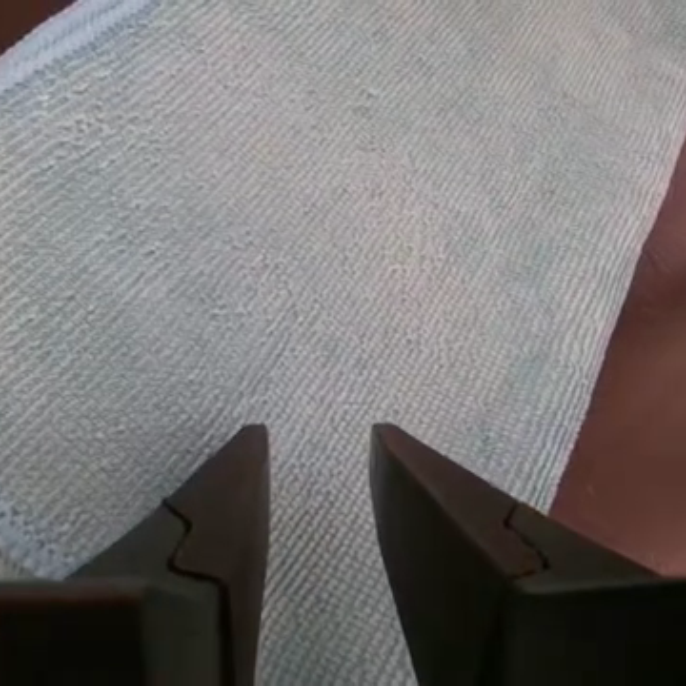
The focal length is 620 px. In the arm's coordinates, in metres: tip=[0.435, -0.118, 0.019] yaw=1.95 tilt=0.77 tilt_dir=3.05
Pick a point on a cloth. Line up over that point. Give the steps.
Cloth: at (275, 212)
Spot straight below the gripper: (288, 466)
Gap right in the picture: about -0.003 m
Gap up in the picture: about 0.056 m
Picture right, in the arm's axes = (cos(yaw), sin(yaw)) = (cos(1.95), sin(1.95)) = (-0.370, 0.929)
Picture up, in the arm's axes = (-sin(yaw), cos(yaw)) = (-0.929, -0.370)
Move = gap right * picture right + gap up * picture up = -0.003 * (-0.370, 0.929) + 0.056 * (-0.929, -0.370) = (-0.051, -0.024) m
Target = tip + move = (0.435, -0.118) + (-0.051, -0.024) = (0.384, -0.142) m
Length of the move = sqrt((-0.051)^2 + (-0.024)^2) = 0.056 m
Lined up before moving (within 0.02 m)? 0.056 >= 0.02, so no
